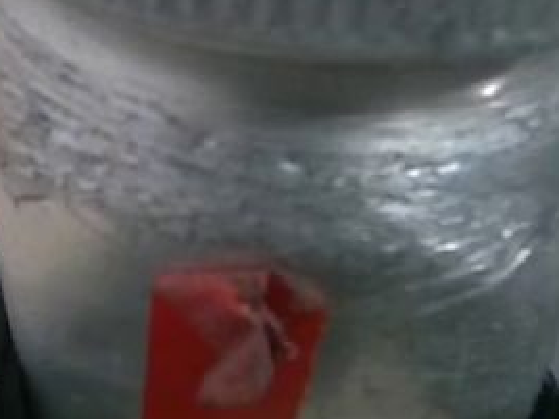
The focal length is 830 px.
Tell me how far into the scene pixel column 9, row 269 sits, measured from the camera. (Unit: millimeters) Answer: 59 millimeters
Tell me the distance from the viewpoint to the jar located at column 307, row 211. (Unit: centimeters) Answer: 5.4 centimeters
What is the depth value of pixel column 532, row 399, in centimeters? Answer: 6.8 centimeters
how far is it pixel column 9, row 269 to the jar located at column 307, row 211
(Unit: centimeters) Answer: 2.2 centimeters
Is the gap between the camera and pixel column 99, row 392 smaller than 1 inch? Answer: no
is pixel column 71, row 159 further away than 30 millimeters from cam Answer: yes
